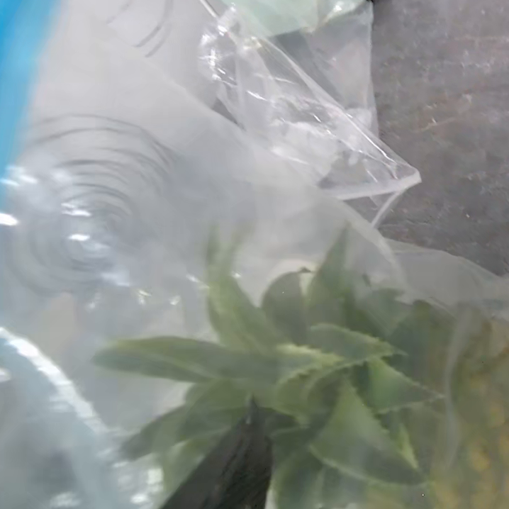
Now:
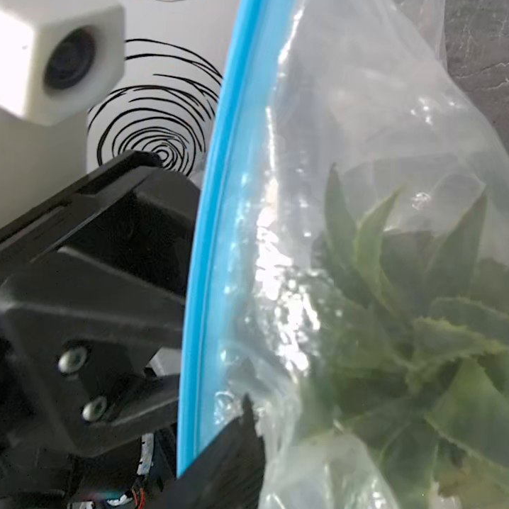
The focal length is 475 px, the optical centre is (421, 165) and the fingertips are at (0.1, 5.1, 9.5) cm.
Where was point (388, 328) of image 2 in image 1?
[261, 359]
